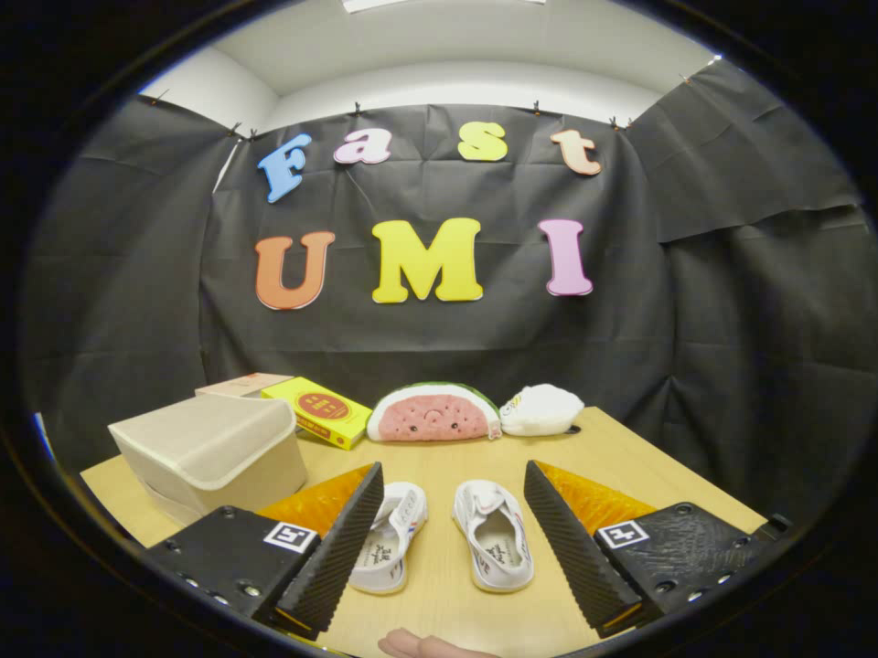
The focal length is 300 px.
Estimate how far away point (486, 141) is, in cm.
90.0
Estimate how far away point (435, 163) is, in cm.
90.9
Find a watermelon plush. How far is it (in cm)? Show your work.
Pixel: (433, 409)
Endpoints: (372, 411), (497, 411)
Size in the image = 497 - 372 = 125 px
Actual size ≈ 27.7 cm
Distance from the camera = focal length * actual size / size in the image = 300 * 27.7 / 125 = 66.5 cm
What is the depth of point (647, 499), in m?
0.315
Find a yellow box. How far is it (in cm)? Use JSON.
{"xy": [331, 417], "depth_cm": 60.6}
